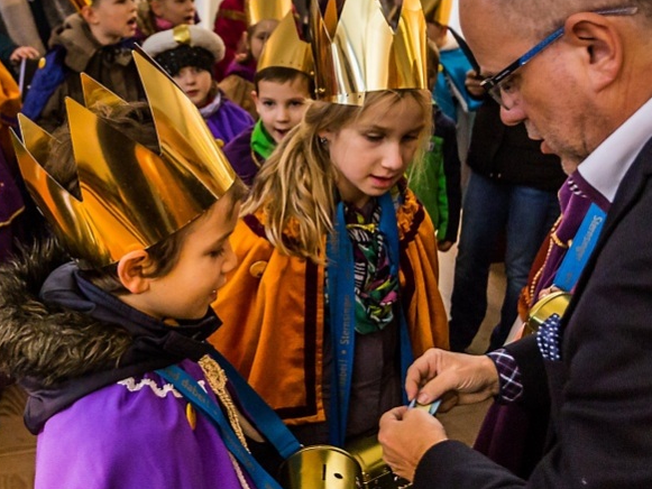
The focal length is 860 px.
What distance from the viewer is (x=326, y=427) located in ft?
6.09

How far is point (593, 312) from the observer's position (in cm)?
88

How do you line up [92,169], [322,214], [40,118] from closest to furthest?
[92,169] < [322,214] < [40,118]

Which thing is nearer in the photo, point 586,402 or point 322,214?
point 586,402

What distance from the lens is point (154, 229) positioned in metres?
1.13

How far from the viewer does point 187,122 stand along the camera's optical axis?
1192 millimetres

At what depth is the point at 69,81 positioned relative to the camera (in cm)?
308

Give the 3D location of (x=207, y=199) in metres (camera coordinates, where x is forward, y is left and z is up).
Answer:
(1.15, 0.16, 0.06)

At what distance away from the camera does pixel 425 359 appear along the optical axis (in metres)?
1.50

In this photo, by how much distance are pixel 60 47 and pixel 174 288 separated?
2251 millimetres

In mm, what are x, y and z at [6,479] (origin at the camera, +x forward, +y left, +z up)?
(2604, 997, -737)

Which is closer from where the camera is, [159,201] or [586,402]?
[586,402]

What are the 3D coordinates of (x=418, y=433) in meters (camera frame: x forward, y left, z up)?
(1.12, -0.11, -0.24)

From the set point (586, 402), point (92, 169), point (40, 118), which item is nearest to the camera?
point (586, 402)

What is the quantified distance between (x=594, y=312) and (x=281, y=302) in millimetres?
967

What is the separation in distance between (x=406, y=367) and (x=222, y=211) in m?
0.85

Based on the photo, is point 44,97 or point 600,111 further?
point 44,97

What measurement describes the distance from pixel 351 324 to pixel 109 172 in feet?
2.70

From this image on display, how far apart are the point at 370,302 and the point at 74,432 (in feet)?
3.01

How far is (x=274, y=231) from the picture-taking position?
177 centimetres

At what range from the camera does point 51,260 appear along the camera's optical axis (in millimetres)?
1266

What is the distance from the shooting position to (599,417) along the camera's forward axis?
2.82 feet

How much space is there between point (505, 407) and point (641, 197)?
82 centimetres
